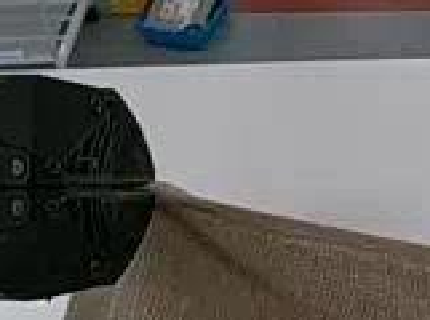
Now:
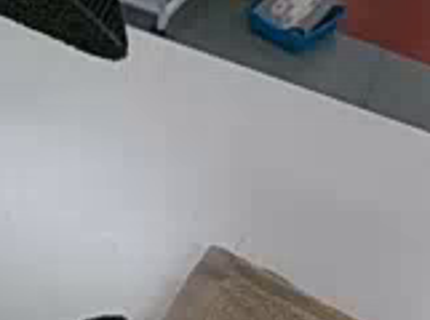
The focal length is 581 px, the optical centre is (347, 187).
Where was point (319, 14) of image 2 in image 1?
[207, 4]
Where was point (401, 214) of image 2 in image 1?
[322, 135]
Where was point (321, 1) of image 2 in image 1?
out of view
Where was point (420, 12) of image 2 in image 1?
out of view
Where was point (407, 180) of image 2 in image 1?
[318, 106]
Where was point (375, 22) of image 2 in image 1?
out of view
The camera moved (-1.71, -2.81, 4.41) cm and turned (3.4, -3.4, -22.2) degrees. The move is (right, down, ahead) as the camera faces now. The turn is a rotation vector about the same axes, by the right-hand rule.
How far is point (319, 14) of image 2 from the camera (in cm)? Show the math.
Match in image 1: (207, 4)
Lens distortion: small
With the camera's turn undone = (207, 4) rotated by (-3.4, 3.4, 22.2) degrees = (315, 10)
Disparity in x = 315 − 319 = -4 px, too small to triangulate
Estimated depth ≈ 191.7 cm
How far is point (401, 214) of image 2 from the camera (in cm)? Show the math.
Match in image 1: (322, 135)
Lens distortion: small
With the camera's turn undone = (322, 135) rotated by (-3.4, 3.4, 22.2) degrees = (371, 170)
Disparity in y = 170 − 214 = -44 px
Pixels from centre = 170 − 187 = -17 px
Depth = (focal length × move down − pixels from centre × move ahead) / disparity = (581 × (-2.81) − (-17) × 4.41) / (-44) = (-1632.61 − (-74.97)) / (-44) = -1557.64 / (-44) = 35.4 cm
